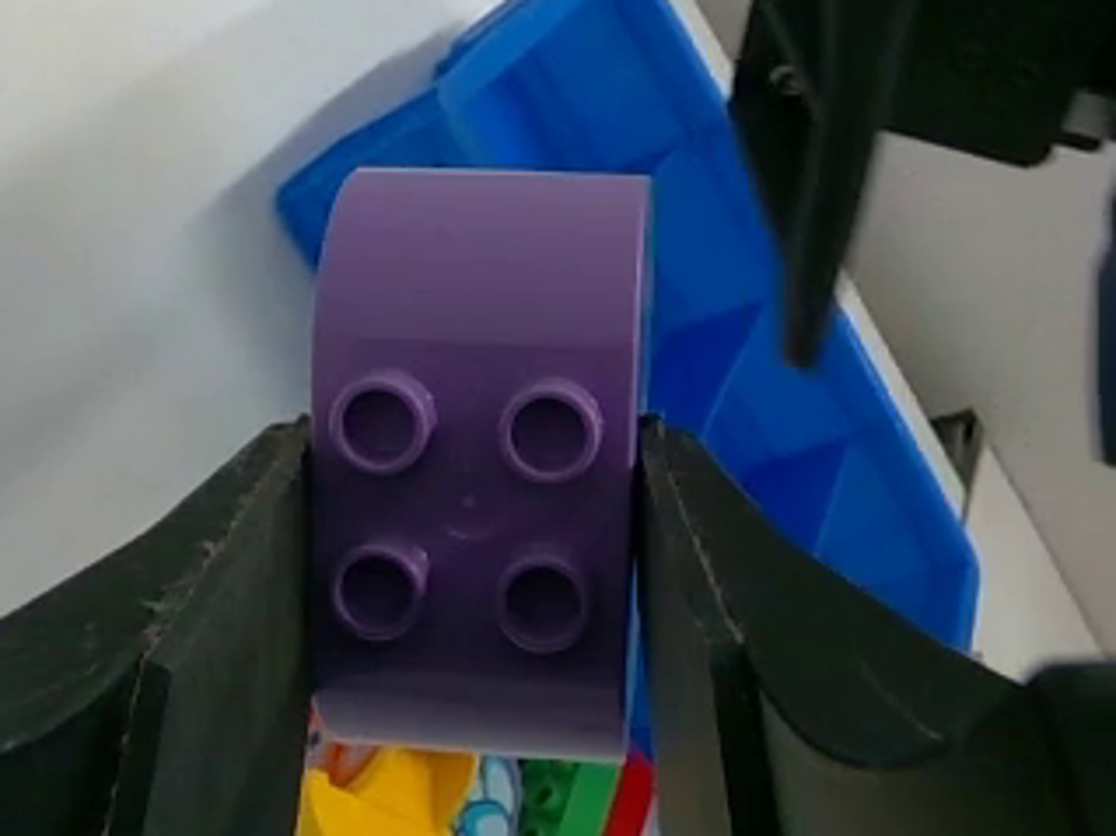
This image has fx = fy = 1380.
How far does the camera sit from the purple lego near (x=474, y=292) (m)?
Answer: 0.132 meters.
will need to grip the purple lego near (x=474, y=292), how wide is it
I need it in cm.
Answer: 3.0 centimeters.
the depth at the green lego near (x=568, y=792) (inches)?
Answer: 17.4 inches.
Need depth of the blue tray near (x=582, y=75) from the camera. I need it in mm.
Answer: 603 millimeters.
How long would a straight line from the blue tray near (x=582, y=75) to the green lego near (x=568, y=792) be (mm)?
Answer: 303 millimeters.
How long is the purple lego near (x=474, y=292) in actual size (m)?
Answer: 0.057 meters.
